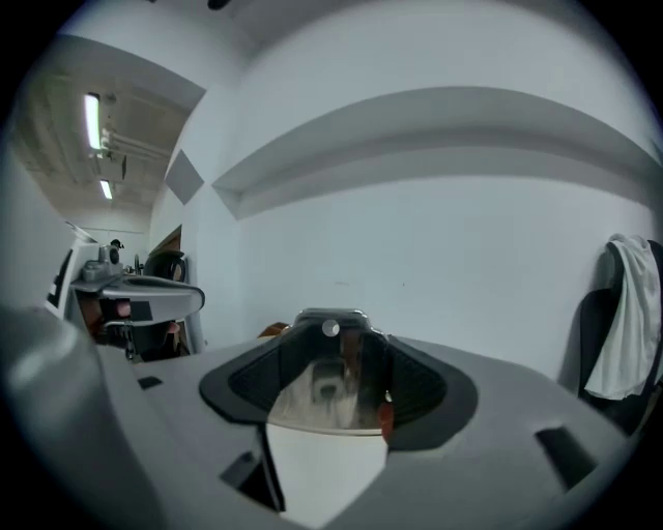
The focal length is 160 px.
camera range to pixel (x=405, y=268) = 39.7 cm
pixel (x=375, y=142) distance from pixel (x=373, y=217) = 26.2 cm
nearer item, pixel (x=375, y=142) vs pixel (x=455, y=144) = Pixel (x=455, y=144)
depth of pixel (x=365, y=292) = 44.6 cm
